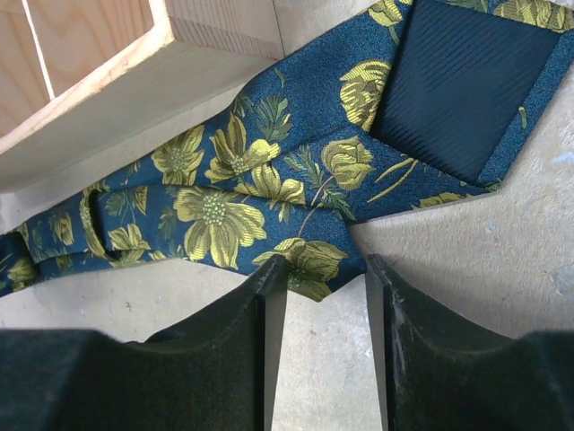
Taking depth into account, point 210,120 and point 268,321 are 115mm apart.
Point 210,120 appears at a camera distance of 188mm.
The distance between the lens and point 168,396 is 52mm.
